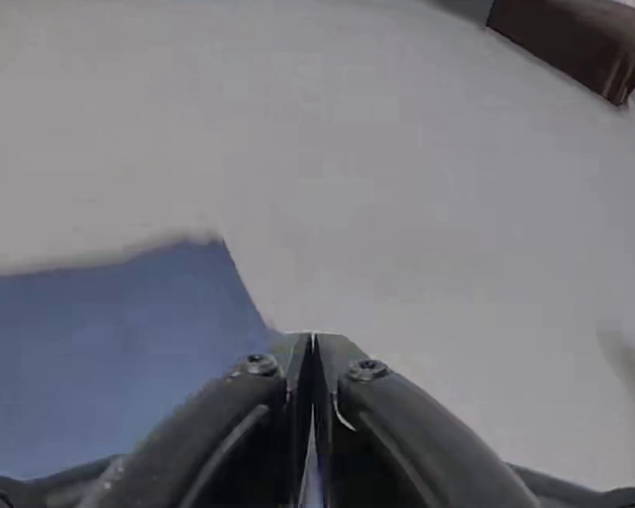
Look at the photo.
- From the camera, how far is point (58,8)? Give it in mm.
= 519
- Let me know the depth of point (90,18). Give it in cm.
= 50
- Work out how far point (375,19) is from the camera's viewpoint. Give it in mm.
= 624
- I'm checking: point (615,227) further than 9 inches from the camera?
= Yes
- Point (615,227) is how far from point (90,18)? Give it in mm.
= 665
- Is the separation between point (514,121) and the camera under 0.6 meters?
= Yes
